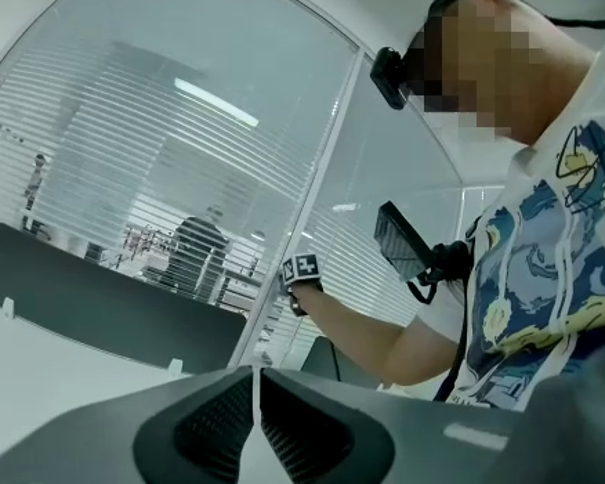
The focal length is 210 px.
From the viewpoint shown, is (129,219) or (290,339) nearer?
(129,219)

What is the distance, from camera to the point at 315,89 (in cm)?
76.4

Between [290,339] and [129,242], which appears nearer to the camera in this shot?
[129,242]

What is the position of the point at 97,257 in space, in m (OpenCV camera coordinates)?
(-0.518, 0.027, 0.373)

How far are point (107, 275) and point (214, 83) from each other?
25.78 inches

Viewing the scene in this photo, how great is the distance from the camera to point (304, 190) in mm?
736

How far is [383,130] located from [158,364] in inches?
51.69

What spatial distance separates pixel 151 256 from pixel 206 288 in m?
0.18

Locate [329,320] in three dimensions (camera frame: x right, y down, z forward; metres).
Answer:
(0.061, 0.163, 0.428)

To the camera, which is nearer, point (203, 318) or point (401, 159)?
point (203, 318)

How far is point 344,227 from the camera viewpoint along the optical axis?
841 millimetres

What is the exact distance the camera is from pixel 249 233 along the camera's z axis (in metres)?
0.62

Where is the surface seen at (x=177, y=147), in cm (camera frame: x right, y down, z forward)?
(-33.5, -27.8, 49.8)

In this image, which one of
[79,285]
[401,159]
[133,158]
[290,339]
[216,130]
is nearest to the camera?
[79,285]

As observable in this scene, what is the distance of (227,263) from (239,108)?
0.50 metres

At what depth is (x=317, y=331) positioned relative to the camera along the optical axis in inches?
30.16

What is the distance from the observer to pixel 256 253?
2.092ft

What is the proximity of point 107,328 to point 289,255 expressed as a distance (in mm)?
594

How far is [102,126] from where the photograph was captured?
1.217 ft

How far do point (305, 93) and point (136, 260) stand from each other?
32.56 inches

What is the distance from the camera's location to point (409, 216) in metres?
1.08

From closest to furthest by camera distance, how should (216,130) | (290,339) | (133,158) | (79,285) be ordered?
(79,285) → (133,158) → (216,130) → (290,339)

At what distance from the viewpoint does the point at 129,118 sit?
412mm
